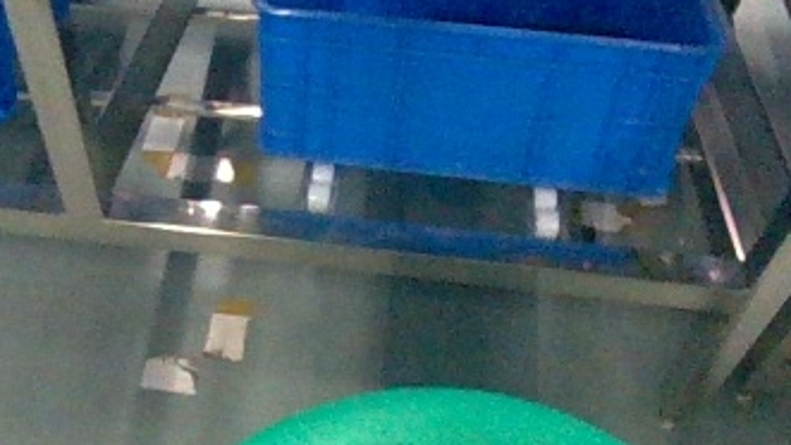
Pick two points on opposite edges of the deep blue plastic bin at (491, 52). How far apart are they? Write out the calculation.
Actual size ≈ 41.0 cm
Edges: (262, 31), (710, 72)
Size in pixels = √((710 − 262)² + (72 − 31)²) = 450 px
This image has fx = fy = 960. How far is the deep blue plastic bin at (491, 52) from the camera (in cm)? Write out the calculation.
Depth = focal length × actual size ÷ size in pixels = 960 × 41.0 ÷ 450 = 87.5 cm
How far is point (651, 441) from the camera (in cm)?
111.2
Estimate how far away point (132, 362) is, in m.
1.182
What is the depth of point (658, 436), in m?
1.113
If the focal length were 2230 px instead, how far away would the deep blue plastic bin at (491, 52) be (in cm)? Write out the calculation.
Depth = focal length × actual size ÷ size in pixels = 2230 × 41.0 ÷ 450 = 203.2 cm
